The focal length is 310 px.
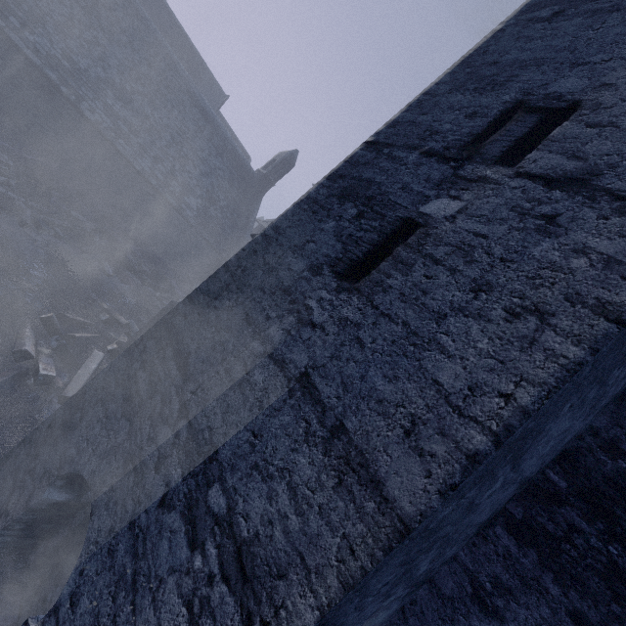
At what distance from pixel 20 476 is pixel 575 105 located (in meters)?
6.64

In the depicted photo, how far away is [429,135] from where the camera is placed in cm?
346

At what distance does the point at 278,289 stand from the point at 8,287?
682cm

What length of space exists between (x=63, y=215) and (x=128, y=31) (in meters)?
13.9

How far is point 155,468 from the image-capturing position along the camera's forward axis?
104 inches

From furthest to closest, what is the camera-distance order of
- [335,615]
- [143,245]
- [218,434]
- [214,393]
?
[143,245]
[214,393]
[218,434]
[335,615]

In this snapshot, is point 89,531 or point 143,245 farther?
point 143,245

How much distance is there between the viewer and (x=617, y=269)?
5.98 ft

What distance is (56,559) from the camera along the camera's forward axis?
11.6ft

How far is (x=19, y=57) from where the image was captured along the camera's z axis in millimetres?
13008

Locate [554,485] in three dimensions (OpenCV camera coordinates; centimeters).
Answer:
(250, 179, 324)

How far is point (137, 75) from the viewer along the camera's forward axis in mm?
17422

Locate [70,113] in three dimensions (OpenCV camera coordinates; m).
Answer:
(-11.29, -9.28, 14.59)

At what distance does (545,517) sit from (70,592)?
13.8ft

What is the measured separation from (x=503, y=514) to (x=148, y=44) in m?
26.3

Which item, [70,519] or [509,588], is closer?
[509,588]

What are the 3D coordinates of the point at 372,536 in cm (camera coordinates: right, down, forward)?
(31, 118, 166)

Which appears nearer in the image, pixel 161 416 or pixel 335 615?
pixel 335 615

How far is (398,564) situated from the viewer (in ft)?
6.19

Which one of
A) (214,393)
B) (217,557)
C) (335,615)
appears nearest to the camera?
(335,615)

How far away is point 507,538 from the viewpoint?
3184 mm

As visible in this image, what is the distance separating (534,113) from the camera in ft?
9.42

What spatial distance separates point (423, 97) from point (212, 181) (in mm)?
20483
